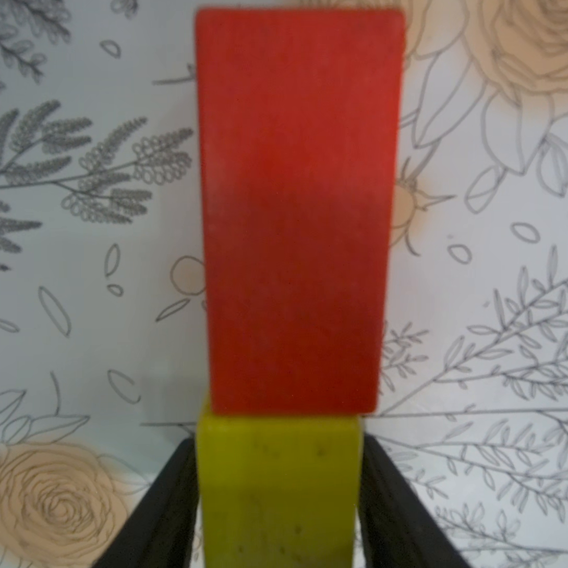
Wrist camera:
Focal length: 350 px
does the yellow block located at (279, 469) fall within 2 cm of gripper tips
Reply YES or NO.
NO
